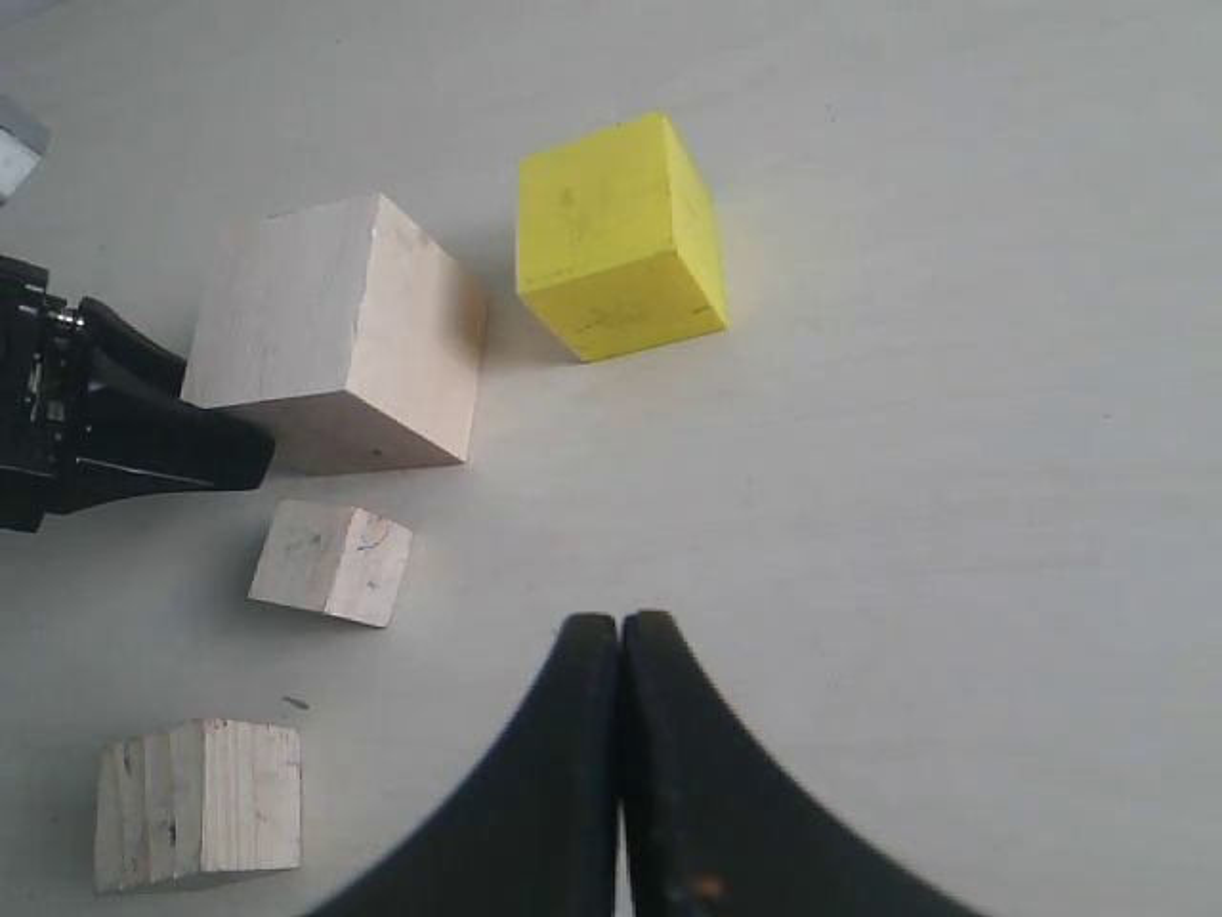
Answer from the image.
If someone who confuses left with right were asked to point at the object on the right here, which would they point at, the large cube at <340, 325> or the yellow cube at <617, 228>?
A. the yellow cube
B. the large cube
B.
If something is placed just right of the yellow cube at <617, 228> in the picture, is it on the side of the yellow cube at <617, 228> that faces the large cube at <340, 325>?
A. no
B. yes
A.
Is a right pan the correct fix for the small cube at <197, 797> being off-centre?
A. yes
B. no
B.
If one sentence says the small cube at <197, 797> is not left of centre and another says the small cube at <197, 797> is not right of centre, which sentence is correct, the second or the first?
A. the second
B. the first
A.
